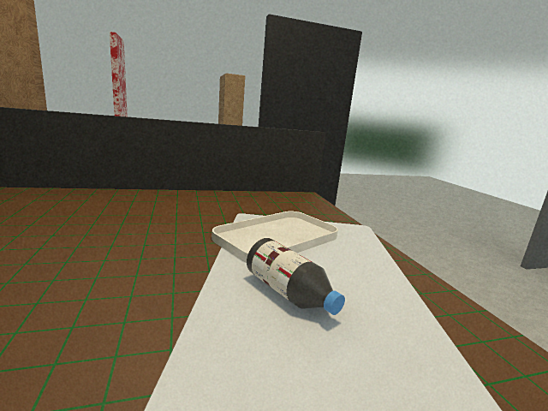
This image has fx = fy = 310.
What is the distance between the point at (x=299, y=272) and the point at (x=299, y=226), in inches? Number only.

13.7

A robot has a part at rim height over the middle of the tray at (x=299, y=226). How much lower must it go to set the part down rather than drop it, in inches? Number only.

0.7

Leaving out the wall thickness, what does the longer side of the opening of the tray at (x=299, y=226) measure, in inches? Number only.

10.7

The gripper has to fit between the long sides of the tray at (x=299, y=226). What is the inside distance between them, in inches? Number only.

6.3

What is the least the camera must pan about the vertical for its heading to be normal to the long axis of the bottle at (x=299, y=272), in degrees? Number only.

50

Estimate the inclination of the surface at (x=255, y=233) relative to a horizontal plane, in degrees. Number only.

0

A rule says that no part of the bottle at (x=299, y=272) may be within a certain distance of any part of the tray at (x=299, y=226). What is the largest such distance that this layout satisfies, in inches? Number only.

0.9

